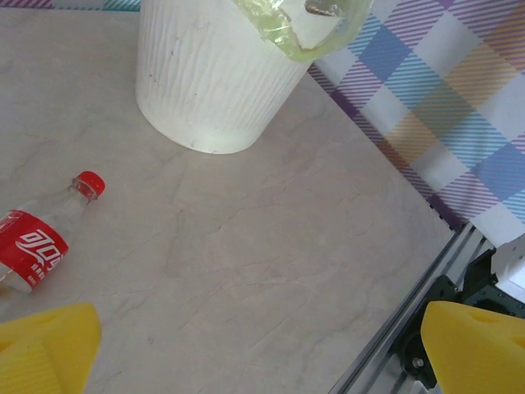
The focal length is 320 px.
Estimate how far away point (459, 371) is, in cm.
7.7
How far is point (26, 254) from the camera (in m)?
0.268
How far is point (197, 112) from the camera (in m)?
0.424
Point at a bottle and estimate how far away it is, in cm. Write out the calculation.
Location: (37, 230)
Edges: (19, 207), (67, 250)
Apparent size = √((67 - 19)² + (250 - 207)²) = 64 px
Actual size ≈ 5.5 cm
Distance from the camera = focal length · actual size / apparent size = 320 · 5.5 / 64 = 27.5 cm
